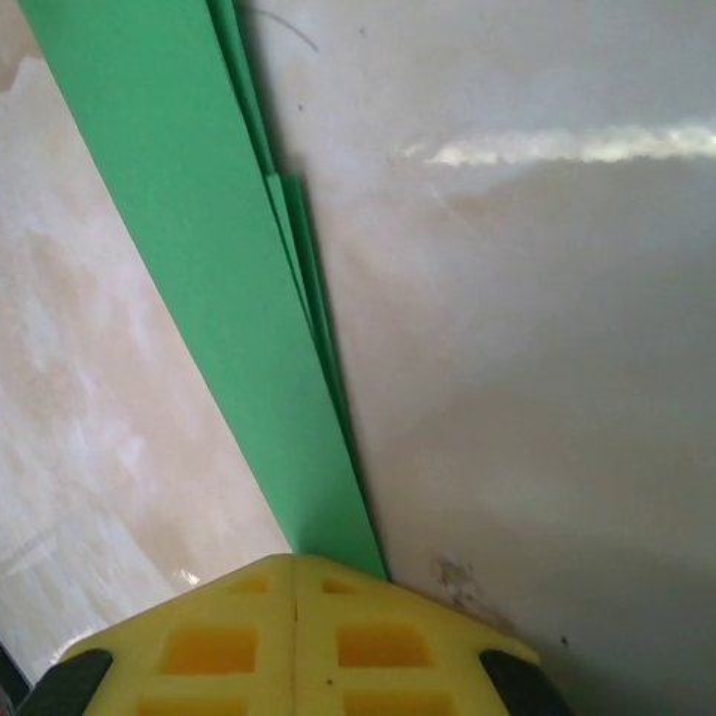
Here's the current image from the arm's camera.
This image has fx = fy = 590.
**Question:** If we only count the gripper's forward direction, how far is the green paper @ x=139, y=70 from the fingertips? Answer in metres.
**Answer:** 0.024

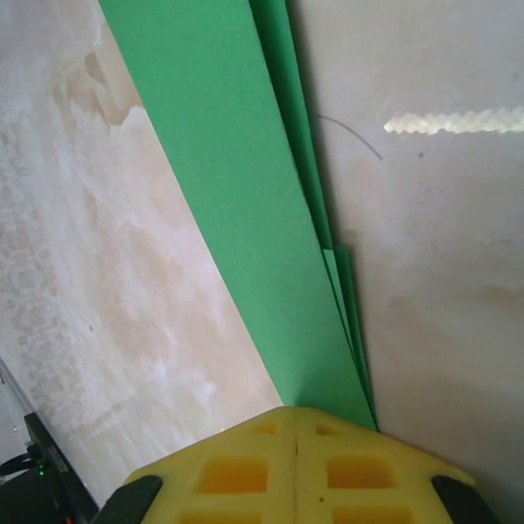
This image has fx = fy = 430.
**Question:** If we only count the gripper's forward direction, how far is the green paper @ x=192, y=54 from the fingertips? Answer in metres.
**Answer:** 0.021

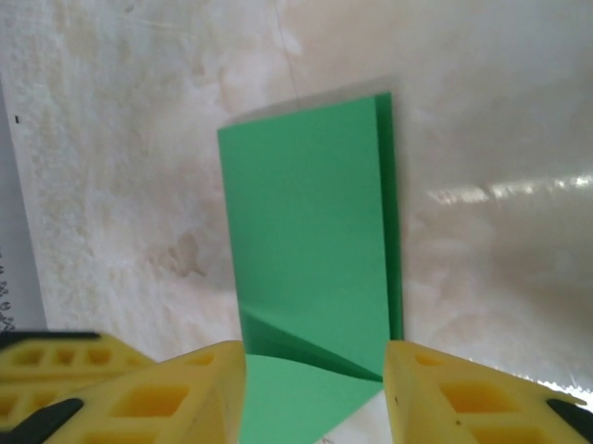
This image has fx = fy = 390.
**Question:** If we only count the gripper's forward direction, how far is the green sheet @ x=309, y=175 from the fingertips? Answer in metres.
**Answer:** 0.074

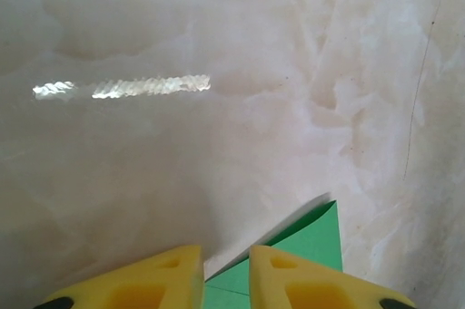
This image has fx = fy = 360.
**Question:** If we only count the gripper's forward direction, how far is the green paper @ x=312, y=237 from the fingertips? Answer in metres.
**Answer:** 0.025

